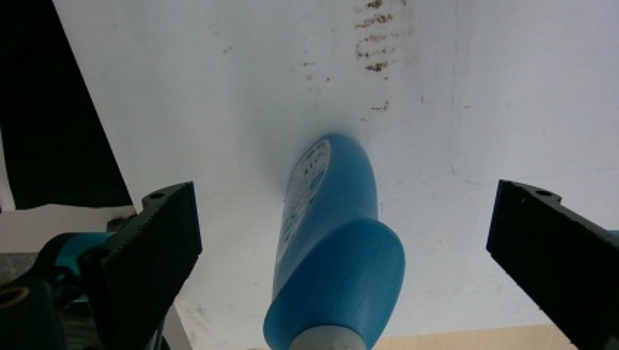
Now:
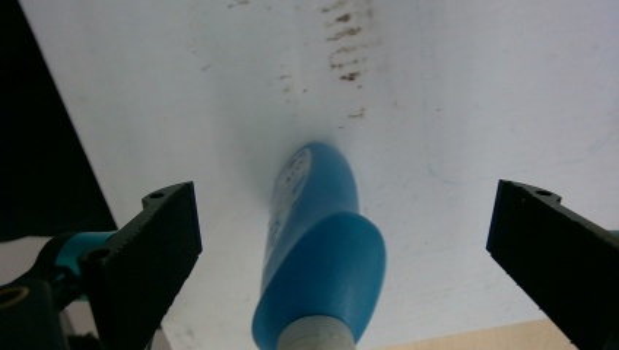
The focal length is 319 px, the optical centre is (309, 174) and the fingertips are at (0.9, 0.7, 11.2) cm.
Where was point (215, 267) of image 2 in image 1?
[227, 250]
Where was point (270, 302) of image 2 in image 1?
[284, 305]
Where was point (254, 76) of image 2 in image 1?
[277, 61]
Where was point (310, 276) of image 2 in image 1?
[326, 284]
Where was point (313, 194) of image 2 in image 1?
[332, 193]
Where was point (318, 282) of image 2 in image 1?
[335, 291]
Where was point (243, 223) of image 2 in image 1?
[256, 210]
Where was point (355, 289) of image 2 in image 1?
[371, 300]
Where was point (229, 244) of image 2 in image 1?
[242, 229]
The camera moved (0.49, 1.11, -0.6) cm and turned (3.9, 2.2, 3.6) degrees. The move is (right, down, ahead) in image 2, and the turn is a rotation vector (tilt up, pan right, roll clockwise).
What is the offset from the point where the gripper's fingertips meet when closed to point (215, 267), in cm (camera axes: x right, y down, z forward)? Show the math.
In image 1: (227, 250)
Lens distortion: small
With the camera's turn undone = (227, 250) rotated by (-3.9, -2.2, -3.6) degrees = (218, 280)
Shift in y = 280 - 267 = 13 px
Pixels from centre = 280 - 174 = 106 px
Depth = (focal length * move down - pixels from centre * move ahead) / shift = (319 * 1.11 - 106 * (-0.6)) / 13 = (354.09 - (-63.6)) / 13 = 417.69 / 13 = 32.1 cm
Right of the camera = (x - centre x) * depth / focal length = (215 - 309) * 32.1 / 319 = -9.5 cm
Down from the camera = (y - centre y) * depth / focal length = (267 - 174) * 32.1 / 319 = 9.4 cm
Offset = (right, down, depth) - fingertips = (-9.5, 9.4, 32.1) - (0.9, 0.7, 11.2) = (-10.4, 8.7, 20.9) cm
Would the fingertips close on that exact spot? no
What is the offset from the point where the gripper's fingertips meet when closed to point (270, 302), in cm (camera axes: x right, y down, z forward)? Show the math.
In image 1: (284, 305)
Lens distortion: small
With the camera's turn undone = (284, 305) rotated by (-3.9, -2.2, -3.6) degrees = (280, 333)
Shift in y = 333 - 302 = 31 px
Pixels from centre = 333 - 174 = 159 px
Depth = (focal length * move down - pixels from centre * move ahead) / shift = (319 * 1.11 - 159 * (-0.6)) / 31 = (354.09 - (-95.4)) / 31 = 449.49 / 31 = 14.5 cm
Right of the camera = (x - centre x) * depth / focal length = (270 - 309) * 14.5 / 319 = -1.8 cm
Down from the camera = (y - centre y) * depth / focal length = (302 - 174) * 14.5 / 319 = 5.8 cm
Offset = (right, down, depth) - fingertips = (-1.8, 5.8, 14.5) - (0.9, 0.7, 11.2) = (-2.7, 5.1, 3.3) cm
Would the fingertips close on that exact spot? no
